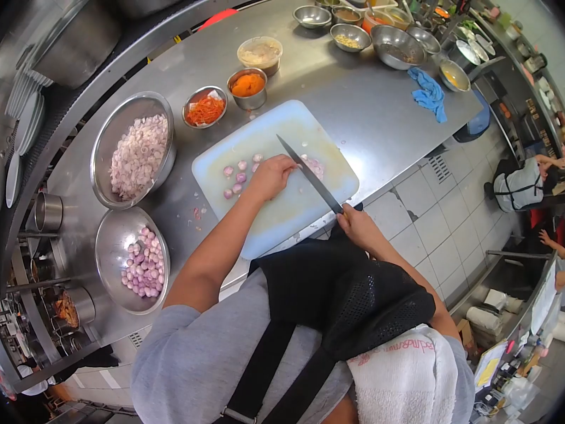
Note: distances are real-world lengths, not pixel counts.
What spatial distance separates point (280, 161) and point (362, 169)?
10.57 inches

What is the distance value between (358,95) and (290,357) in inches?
29.00

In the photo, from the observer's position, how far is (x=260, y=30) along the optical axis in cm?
69.3

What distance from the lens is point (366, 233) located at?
44.1cm

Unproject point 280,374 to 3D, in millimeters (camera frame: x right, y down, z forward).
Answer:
(-2, 142, 152)

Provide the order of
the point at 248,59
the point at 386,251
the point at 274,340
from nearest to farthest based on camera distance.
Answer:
the point at 274,340
the point at 386,251
the point at 248,59

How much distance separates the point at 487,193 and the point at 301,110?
6.639ft

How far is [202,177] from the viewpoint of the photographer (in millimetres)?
581

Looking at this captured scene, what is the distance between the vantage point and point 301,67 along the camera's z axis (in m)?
0.65

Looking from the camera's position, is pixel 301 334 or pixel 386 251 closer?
pixel 301 334

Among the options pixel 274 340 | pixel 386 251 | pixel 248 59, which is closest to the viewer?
pixel 274 340

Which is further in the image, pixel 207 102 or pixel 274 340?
pixel 207 102

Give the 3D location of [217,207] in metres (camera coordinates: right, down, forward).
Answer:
(-0.175, -0.011, 0.571)

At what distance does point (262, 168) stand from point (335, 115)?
12.62 inches

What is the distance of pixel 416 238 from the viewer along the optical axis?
1378 mm

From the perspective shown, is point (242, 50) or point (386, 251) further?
point (242, 50)

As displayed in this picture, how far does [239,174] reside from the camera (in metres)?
0.56

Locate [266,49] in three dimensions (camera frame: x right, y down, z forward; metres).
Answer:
(-0.053, -0.531, 0.565)

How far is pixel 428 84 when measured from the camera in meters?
0.59

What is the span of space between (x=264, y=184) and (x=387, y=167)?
391 mm

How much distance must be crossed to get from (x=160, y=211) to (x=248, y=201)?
1.179 feet

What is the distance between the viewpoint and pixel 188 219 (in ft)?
2.01

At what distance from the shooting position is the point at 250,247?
583 mm
